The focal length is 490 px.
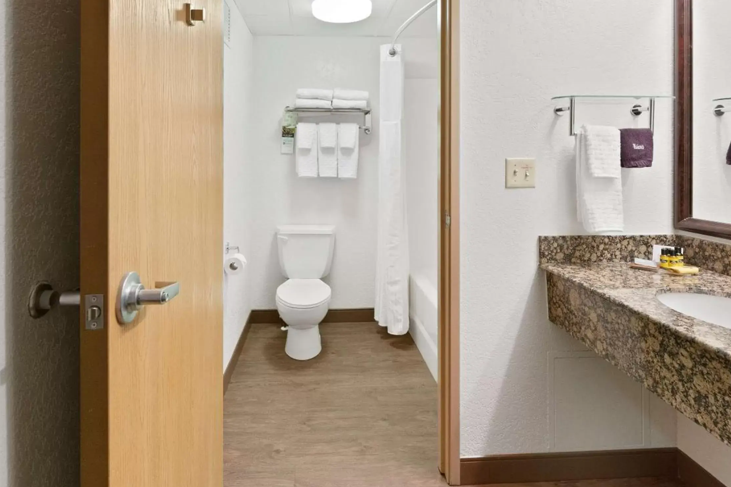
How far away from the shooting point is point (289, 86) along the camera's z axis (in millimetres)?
3628

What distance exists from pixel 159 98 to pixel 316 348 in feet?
7.59

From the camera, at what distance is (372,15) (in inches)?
125

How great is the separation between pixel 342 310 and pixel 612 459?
2212mm

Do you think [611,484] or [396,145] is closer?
[611,484]

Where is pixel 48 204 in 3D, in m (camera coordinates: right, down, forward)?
(-0.52, -0.06, 0.76)

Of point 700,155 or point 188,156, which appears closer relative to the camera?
point 188,156

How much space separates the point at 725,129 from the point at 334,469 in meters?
1.78

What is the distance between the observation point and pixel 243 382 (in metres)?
2.61

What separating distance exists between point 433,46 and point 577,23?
75.1 inches

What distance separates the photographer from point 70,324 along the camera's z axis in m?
0.83

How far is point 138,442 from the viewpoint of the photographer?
2.61ft

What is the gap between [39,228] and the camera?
737mm

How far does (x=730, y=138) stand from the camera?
166 centimetres

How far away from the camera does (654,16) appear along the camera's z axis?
1836mm

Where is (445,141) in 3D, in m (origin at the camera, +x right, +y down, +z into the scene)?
(0.28, -0.36, 1.75)

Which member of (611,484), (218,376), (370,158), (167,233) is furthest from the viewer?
(370,158)

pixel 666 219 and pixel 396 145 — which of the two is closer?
pixel 666 219

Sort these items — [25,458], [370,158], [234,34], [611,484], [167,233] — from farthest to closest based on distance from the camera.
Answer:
[370,158]
[234,34]
[611,484]
[167,233]
[25,458]

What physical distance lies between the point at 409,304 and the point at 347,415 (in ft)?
4.66

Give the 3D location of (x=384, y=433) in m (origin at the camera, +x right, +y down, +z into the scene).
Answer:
(0.08, 0.83, 2.11)

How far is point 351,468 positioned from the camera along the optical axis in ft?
6.03

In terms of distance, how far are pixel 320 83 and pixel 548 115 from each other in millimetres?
2235
